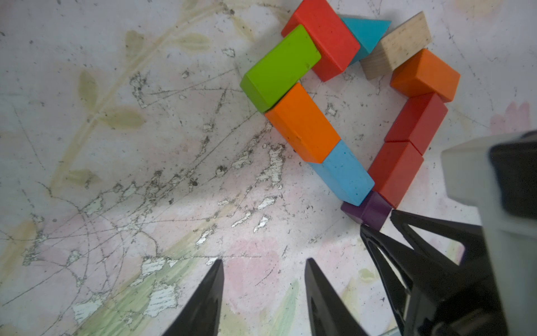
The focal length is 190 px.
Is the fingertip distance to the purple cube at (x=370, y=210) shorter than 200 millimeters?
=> yes
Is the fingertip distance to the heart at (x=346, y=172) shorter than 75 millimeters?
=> no
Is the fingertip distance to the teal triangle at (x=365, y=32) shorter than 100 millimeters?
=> no
